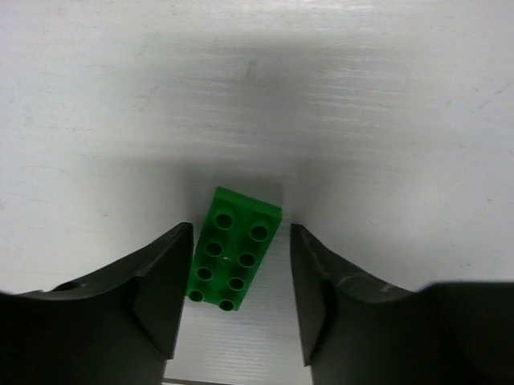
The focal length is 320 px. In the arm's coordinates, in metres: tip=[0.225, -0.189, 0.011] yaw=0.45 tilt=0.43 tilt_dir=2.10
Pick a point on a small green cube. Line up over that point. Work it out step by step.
Small green cube: pixel (242, 224)
Spot straight below the gripper: (239, 230)
Offset right in the picture ≈ 0.001 m
Offset up in the picture ≈ 0.007 m
Picture right, in the arm's axes = (cos(yaw), sin(yaw)) = (cos(0.45), sin(0.45)) = (0.900, 0.435)
Picture up, in the arm's axes = (-sin(yaw), cos(yaw)) = (-0.435, 0.900)
Move = offset right × picture right + offset up × picture up = 0.001 × (0.900, 0.435) + 0.007 × (-0.435, 0.900) = (-0.002, 0.007) m
Target = tip + move = (0.225, -0.189) + (-0.002, 0.007) = (0.223, -0.182) m
Length of the move = √((-0.002)² + 0.007²) = 0.007 m
Lined up before moving (within 0.02 m)? 0.007 < 0.02, so yes
